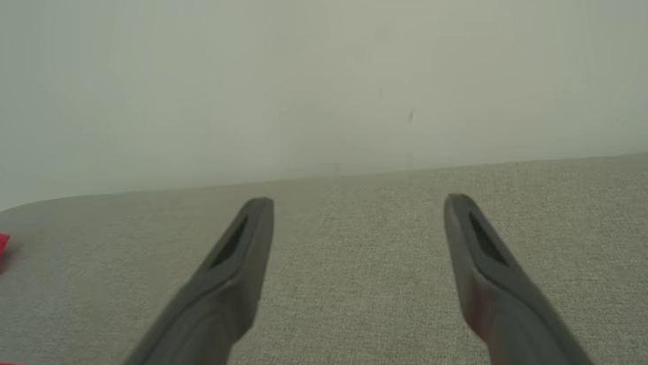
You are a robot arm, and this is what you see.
**Question:** Pick the nearer of the point at (542,120) and the point at (111,130).
**Answer:** The point at (542,120), by the look of it.

**Question:** Pick the nearer of the point at (188,132) and the point at (263,222).
**Answer:** The point at (263,222), by the look of it.

**Question:** Pick the nearer of the point at (476,277) and the point at (487,139).
**Answer:** The point at (476,277), by the look of it.

